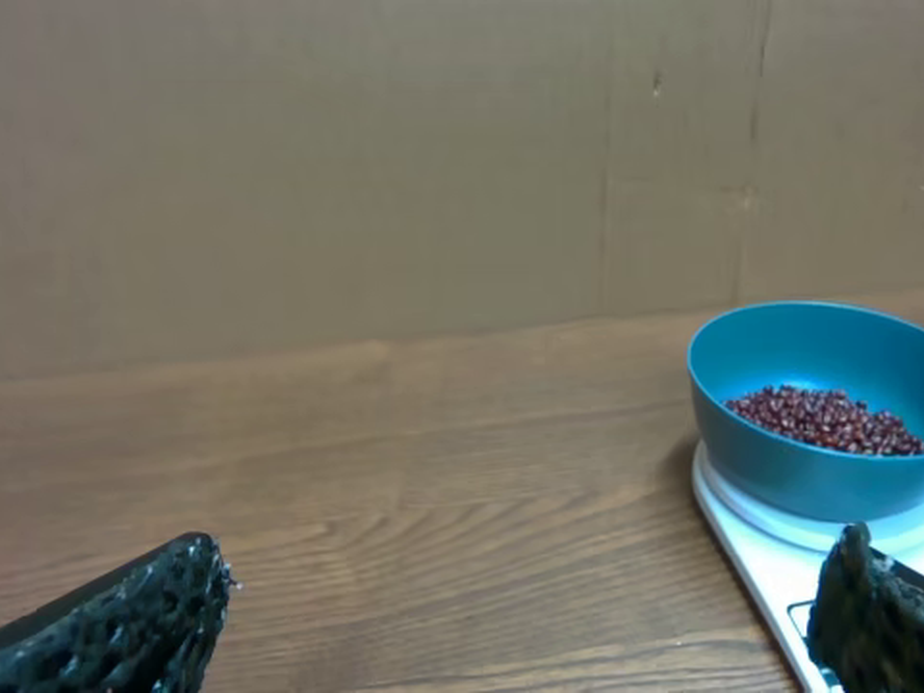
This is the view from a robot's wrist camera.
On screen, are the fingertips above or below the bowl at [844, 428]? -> In the photo, the fingertips are below the bowl at [844, 428].
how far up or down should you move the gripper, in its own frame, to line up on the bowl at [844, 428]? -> Move 5.6 inches down.
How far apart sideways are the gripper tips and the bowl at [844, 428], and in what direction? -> I'd say 7.6 inches right.
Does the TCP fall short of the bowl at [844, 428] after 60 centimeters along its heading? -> Nope
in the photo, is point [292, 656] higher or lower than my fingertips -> Point [292, 656] is lower in the photo.
